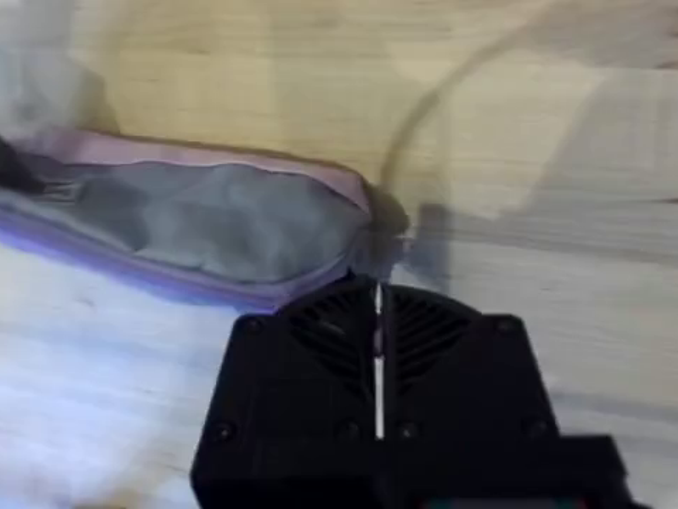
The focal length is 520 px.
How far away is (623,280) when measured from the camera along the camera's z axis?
25.5cm

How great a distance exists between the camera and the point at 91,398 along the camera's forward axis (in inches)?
15.75

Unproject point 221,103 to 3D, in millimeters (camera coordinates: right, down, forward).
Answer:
(-67, -86, 299)

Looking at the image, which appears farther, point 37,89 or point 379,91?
point 37,89

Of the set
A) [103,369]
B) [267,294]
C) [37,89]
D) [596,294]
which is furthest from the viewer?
[103,369]

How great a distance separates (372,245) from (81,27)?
0.705ft

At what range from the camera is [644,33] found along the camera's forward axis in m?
0.224

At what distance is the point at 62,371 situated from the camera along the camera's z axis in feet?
1.314

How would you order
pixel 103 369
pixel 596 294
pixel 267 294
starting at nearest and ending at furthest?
pixel 267 294, pixel 596 294, pixel 103 369

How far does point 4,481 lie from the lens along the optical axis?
0.461 meters

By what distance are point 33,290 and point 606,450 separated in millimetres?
396

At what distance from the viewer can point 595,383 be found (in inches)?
10.83

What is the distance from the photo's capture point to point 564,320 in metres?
0.271

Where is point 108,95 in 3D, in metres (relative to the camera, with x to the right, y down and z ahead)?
(-0.139, -0.096, 0.321)

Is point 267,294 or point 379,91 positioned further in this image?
point 379,91

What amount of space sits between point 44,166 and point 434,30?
21.9 cm

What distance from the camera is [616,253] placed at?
9.97 inches

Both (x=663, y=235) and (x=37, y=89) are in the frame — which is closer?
(x=663, y=235)

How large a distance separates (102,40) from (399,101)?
0.596ft

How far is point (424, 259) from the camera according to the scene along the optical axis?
0.286 meters

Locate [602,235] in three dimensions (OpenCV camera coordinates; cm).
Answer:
(13.3, -1.0, 25.3)

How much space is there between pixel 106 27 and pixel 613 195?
29.6 cm

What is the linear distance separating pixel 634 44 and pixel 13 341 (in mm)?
451
